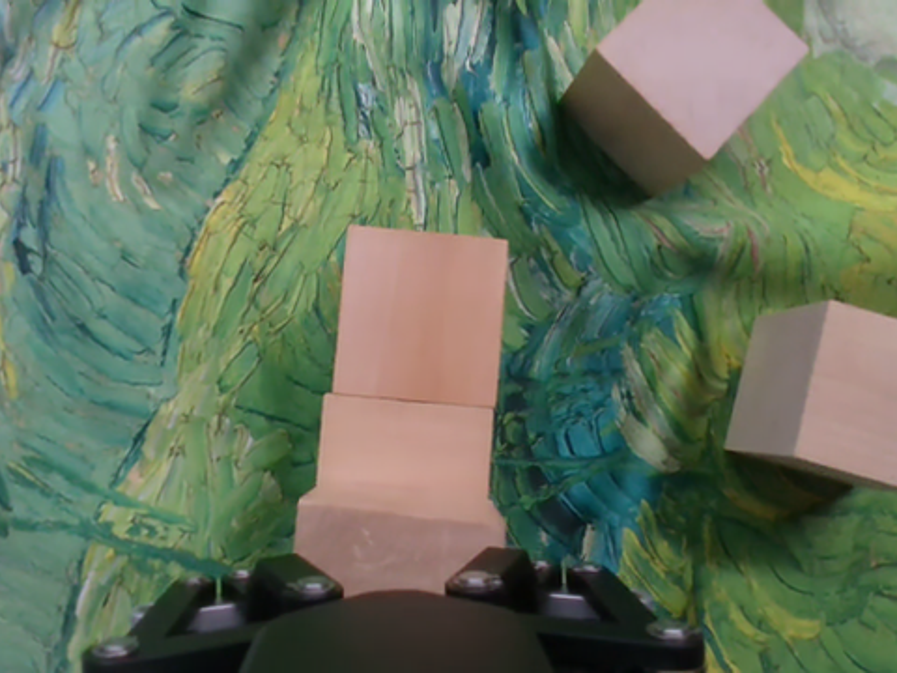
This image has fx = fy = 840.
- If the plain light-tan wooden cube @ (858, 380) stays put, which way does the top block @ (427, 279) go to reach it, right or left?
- right
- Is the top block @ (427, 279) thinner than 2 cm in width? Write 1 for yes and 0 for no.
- 0
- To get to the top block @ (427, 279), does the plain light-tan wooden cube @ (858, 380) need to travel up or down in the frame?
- up
